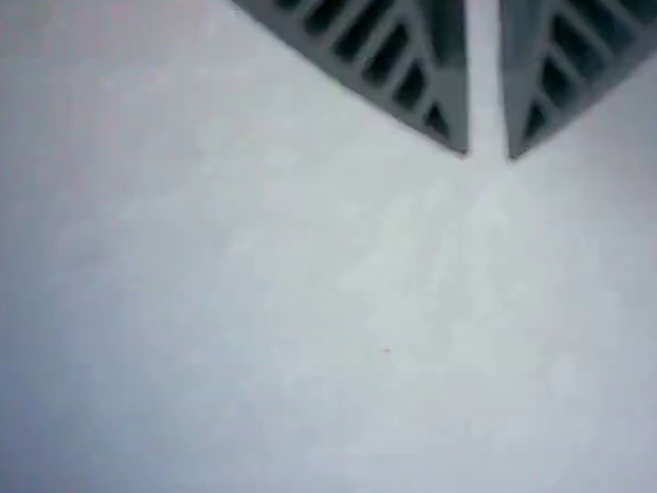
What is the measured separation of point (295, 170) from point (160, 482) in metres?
0.126

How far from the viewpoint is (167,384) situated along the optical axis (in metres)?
0.174

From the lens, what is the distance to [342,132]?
8.72 inches

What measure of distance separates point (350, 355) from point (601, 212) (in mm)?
113

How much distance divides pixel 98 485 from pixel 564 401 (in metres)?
0.152

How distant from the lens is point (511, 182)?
0.208 m

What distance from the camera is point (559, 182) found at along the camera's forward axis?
0.678ft

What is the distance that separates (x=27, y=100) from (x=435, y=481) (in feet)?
0.762

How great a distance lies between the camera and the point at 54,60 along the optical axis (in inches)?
9.49

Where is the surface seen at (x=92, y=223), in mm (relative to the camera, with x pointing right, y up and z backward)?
(-95, 9, -206)

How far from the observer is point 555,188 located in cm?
20.5

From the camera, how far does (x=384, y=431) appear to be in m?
0.164

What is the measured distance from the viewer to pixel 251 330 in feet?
0.598

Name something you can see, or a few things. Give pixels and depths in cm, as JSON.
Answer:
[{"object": "white paper sheet", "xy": [250, 346], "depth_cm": 18.0}]

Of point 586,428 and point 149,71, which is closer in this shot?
point 586,428

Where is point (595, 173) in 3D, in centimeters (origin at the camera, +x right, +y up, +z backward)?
(10.8, 2.9, -20.8)

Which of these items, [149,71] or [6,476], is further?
[149,71]

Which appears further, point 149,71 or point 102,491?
point 149,71
